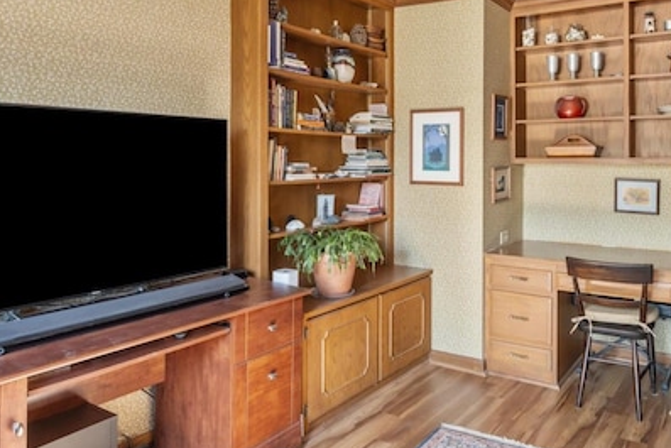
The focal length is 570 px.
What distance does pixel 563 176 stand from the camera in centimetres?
405

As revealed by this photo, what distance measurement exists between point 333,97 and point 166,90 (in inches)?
49.7

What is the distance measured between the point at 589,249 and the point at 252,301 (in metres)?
2.42

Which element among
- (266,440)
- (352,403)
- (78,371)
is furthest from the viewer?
(352,403)

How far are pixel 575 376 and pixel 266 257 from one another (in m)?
2.18

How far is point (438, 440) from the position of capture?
291cm

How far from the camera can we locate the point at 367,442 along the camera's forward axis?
2.95 meters

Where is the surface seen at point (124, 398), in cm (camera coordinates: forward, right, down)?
(282, -95, 78)

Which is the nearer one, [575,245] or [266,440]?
[266,440]

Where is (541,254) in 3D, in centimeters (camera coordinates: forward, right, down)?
(361, 136, 20)

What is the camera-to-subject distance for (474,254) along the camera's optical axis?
3746 mm

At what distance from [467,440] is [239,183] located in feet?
5.82

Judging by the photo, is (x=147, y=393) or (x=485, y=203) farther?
(x=485, y=203)

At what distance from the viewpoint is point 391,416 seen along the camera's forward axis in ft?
10.5

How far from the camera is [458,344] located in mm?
3887

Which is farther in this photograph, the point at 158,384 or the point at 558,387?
the point at 558,387

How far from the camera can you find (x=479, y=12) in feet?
11.5

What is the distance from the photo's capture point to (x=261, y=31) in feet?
9.63

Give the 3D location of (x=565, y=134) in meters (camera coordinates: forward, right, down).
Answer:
(3.97, 1.70, -0.66)

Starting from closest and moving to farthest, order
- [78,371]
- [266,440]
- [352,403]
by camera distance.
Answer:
[78,371] → [266,440] → [352,403]

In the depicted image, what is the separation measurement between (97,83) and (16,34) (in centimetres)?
35

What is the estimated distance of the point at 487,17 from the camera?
3.55 metres

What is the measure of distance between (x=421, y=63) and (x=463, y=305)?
66.7 inches
